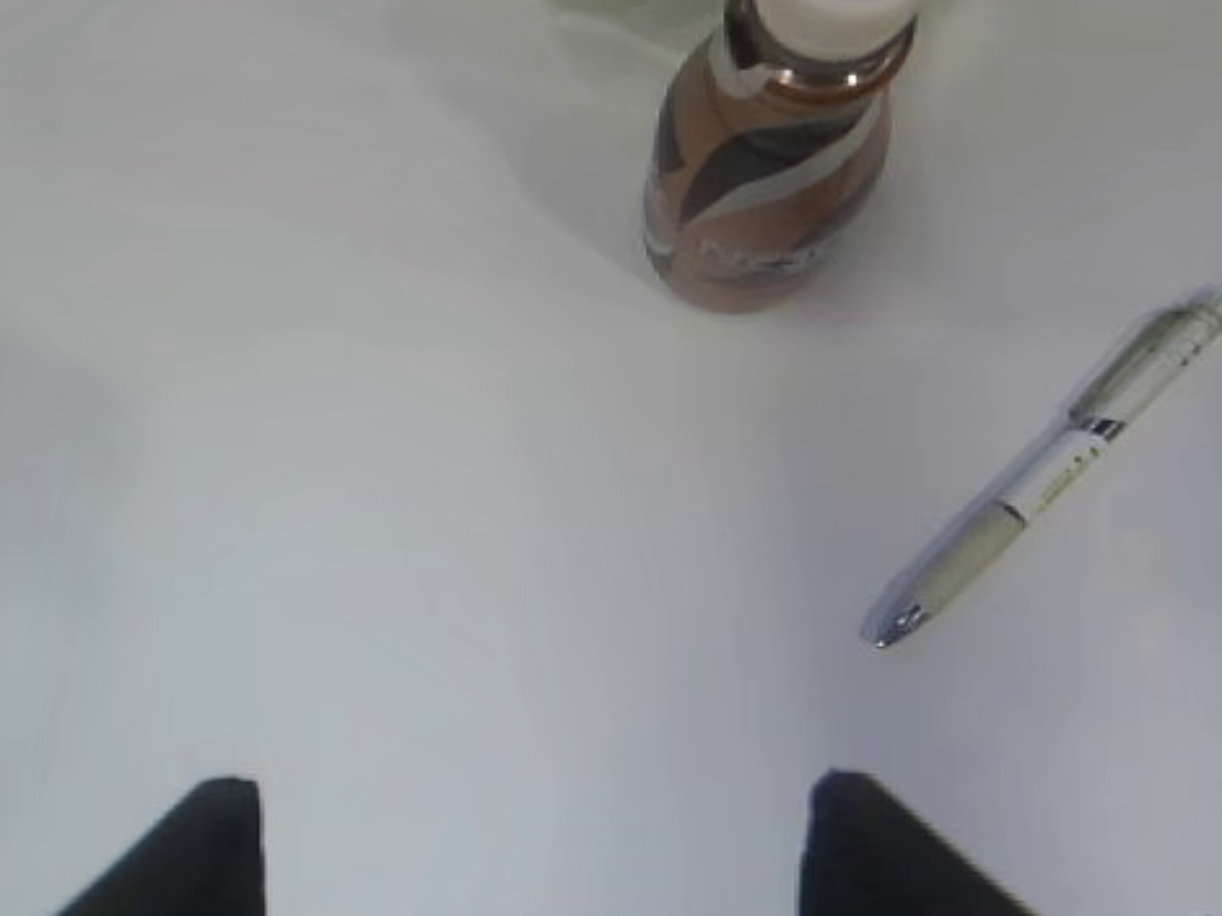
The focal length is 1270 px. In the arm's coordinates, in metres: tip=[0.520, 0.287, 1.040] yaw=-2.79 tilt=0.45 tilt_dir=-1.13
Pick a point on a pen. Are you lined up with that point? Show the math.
Pen: at (1161, 351)
Going straight down, the gripper lands at: (556, 712)
Error right in the picture ≈ 0.175 m
Error up in the picture ≈ 0.107 m
Picture right, in the arm's axes = (cos(yaw), sin(yaw)) = (cos(-2.79), sin(-2.79)) = (-0.939, -0.344)
Picture up, in the arm's axes = (-sin(yaw), cos(yaw)) = (0.344, -0.939)
Move = error right × picture right + error up × picture up = 0.175 × (-0.939, -0.344) + 0.107 × (0.344, -0.939) = (-0.128, -0.161) m
Target = tip + move = (0.520, 0.287) + (-0.128, -0.161) = (0.392, 0.126) m
Length of the move = √((-0.128)² + (-0.161)²) = 0.206 m
Lined up (within 0.02 m)? 0.206 ≥ 0.02, so no
